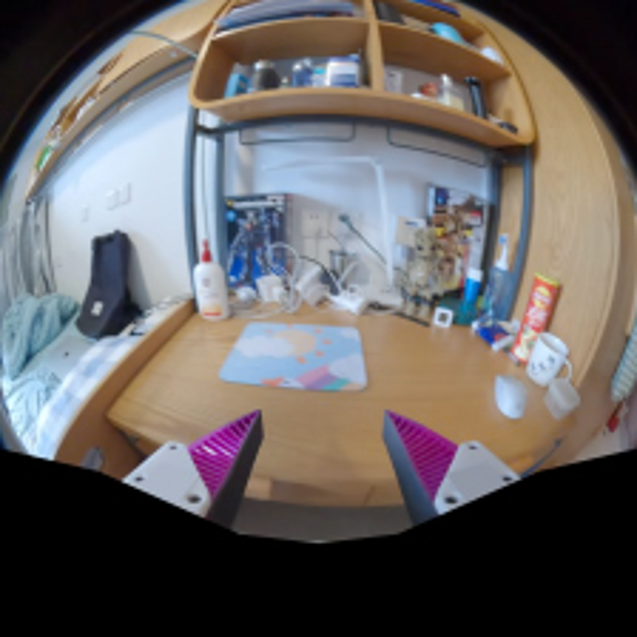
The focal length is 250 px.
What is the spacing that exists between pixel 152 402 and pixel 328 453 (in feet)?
0.982

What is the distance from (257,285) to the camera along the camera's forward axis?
74.6cm

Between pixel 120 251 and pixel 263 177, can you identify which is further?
pixel 120 251

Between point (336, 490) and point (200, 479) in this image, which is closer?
point (200, 479)

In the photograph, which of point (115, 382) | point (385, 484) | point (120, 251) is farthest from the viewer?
point (120, 251)

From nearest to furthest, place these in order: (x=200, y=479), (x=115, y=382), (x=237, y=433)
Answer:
(x=200, y=479) < (x=237, y=433) < (x=115, y=382)

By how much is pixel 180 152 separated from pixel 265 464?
950 millimetres

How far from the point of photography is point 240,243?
686 mm

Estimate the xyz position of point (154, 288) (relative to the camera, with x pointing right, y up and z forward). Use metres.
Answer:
(-0.689, 0.122, 0.874)

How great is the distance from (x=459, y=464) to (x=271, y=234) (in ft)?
2.264

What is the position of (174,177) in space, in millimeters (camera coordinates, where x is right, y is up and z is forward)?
(-516, 502, 670)

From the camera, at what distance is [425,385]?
398 millimetres

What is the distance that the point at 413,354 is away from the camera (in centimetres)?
48.2

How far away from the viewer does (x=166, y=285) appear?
0.864 metres

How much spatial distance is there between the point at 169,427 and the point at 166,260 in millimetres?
748

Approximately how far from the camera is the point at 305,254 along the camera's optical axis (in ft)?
2.503

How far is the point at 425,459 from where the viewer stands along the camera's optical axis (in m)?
0.090

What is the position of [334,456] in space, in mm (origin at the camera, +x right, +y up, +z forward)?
(19, -175, 279)

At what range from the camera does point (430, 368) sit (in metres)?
0.441

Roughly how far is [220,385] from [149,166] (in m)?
0.886

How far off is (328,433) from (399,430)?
0.216m

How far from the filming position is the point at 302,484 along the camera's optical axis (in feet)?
0.804
